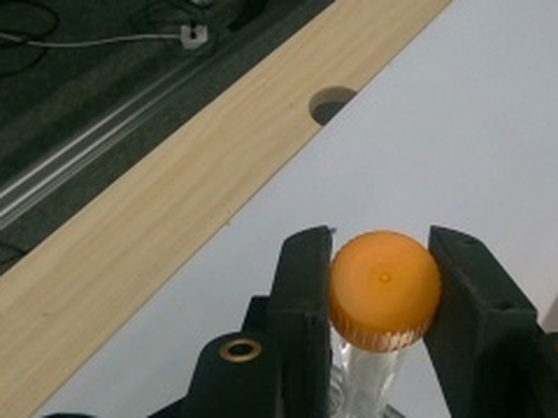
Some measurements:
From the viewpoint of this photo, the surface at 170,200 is fifteen inches away.
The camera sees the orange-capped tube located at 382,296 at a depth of three inches.
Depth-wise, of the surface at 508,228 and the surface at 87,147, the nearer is the surface at 508,228.
